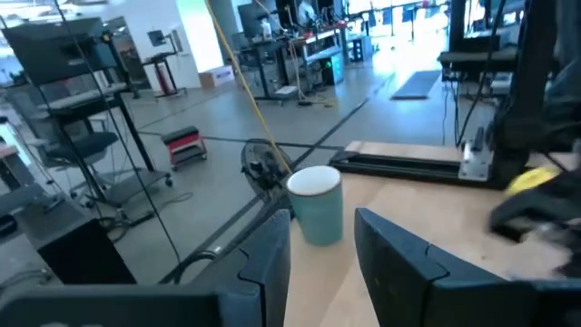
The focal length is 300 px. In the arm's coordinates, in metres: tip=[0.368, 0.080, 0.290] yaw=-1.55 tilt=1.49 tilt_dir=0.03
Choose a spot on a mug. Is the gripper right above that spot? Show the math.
Mug: pixel (316, 204)
Spot straight below the gripper: below the picture
Offset right in the picture ≈ -0.006 m
Offset up in the picture ≈ 0.303 m
Picture right, in the arm's axes = (cos(yaw), sin(yaw)) = (cos(-1.55), sin(-1.55)) = (0.021, -1.000)
Picture up, in the arm's axes = (-sin(yaw), cos(yaw)) = (1.000, 0.021)
Move = offset right · picture right + offset up · picture up = -0.006 · (0.021, -1.000) + 0.303 · (1.000, 0.021) = (0.303, 0.012) m
Target = tip + move = (0.368, 0.080) + (0.303, 0.012) = (0.671, 0.092) m
Distance to move = √(0.303² + 0.012²) = 0.303 m
Lined up (within 0.02 m)? 0.303 ≥ 0.02, so no
